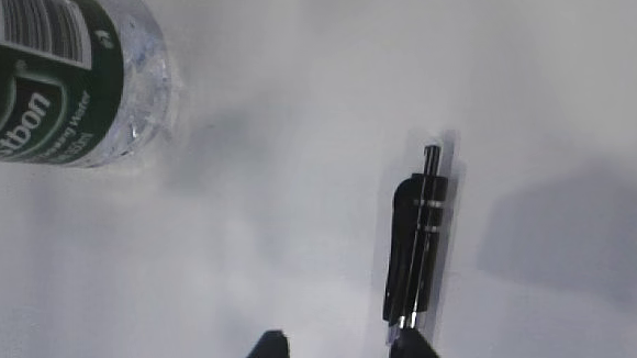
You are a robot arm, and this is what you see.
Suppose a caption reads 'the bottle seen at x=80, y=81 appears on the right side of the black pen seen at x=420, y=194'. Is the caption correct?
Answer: No
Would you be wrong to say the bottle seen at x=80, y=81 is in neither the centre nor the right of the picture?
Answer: No
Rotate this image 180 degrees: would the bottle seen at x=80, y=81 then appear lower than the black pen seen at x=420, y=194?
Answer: Yes
